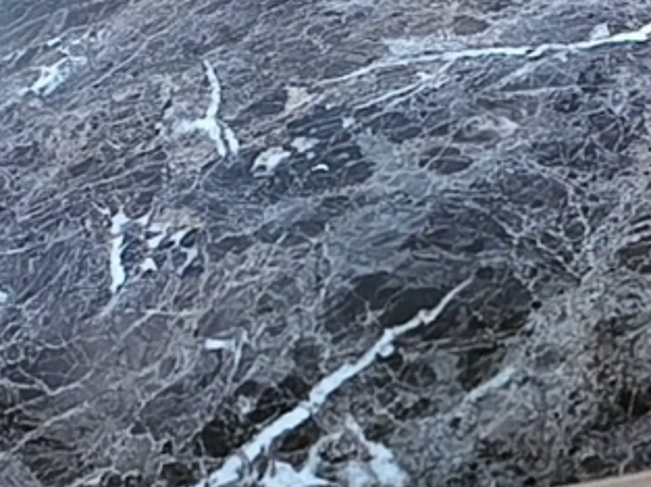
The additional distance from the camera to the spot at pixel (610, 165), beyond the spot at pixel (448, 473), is 53 mm.
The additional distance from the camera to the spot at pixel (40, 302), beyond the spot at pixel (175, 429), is 46 mm.
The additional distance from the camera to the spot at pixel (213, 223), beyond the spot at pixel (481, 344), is 54 mm.
